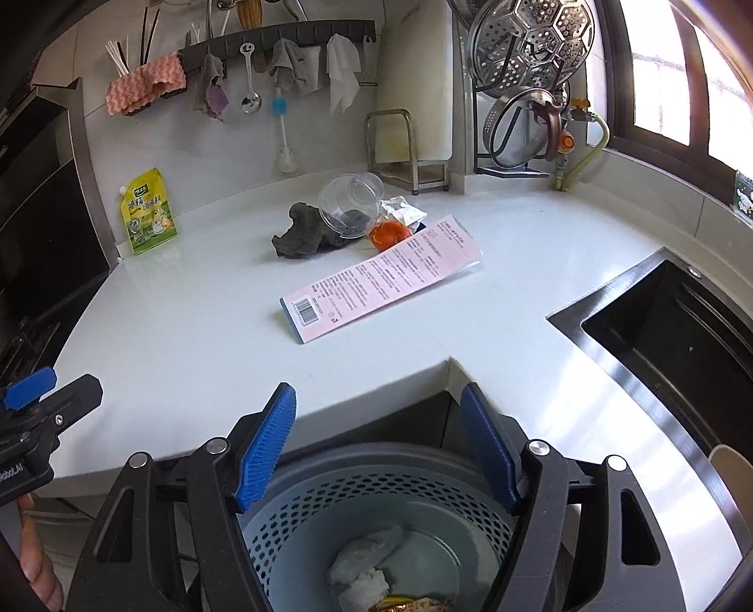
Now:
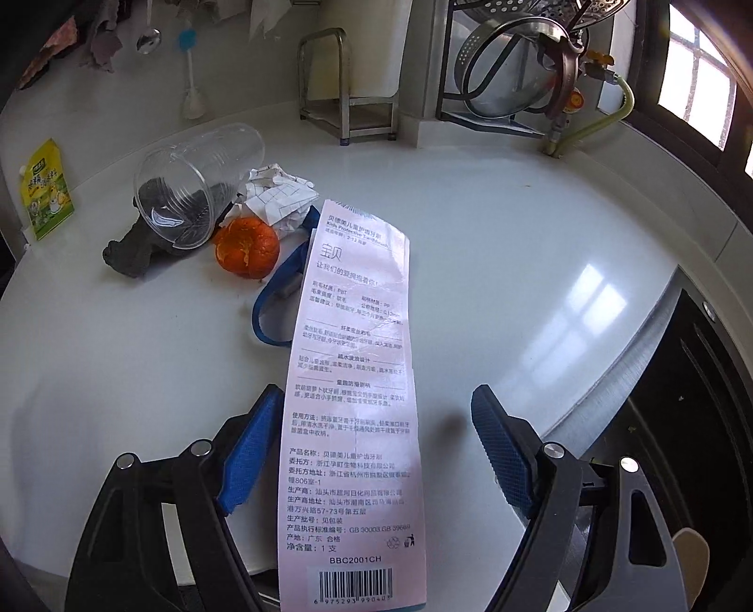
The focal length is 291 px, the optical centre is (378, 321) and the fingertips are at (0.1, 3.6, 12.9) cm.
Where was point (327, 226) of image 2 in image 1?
[439, 229]
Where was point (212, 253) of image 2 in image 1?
[366, 243]
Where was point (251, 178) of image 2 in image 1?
[387, 203]
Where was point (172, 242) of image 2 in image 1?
[339, 233]
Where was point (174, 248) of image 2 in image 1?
[340, 238]
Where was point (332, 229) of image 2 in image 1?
[442, 231]
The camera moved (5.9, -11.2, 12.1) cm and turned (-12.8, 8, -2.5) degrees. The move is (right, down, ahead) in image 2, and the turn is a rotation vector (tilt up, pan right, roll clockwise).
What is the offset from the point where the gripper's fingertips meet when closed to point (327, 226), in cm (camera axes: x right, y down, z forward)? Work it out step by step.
Match in image 1: (439, 229)
Lens distortion: too large to triangulate
Estimated depth ≈ 14.5 cm
Right of the camera ≈ -2.7 cm
Down from the camera ≈ -5.0 cm
From the fingertips = (right, down, depth) - fingertips = (-2.7, -5.0, 14.5) - (0.1, 3.6, 12.9) = (-2.8, -8.6, 1.6) cm
Between the fingers? no
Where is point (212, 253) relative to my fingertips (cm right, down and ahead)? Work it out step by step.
Match in image 1: (366, 243)
Lens distortion: too large to triangulate
Estimated depth ≈ 18.3 cm
Right of the camera ≈ -12.1 cm
Down from the camera ≈ -5.0 cm
From the fingertips = (right, down, depth) - fingertips = (-12.1, -5.0, 18.3) - (0.1, 3.6, 12.9) = (-12.2, -8.6, 5.4) cm
Between the fingers? no
